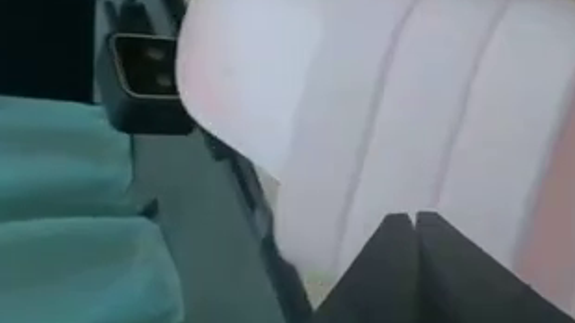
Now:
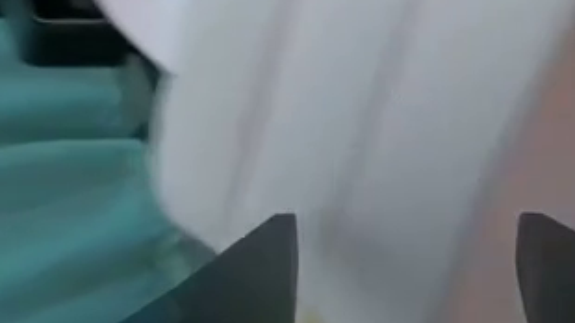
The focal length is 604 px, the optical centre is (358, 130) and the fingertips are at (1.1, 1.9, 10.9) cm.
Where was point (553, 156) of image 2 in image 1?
[568, 186]
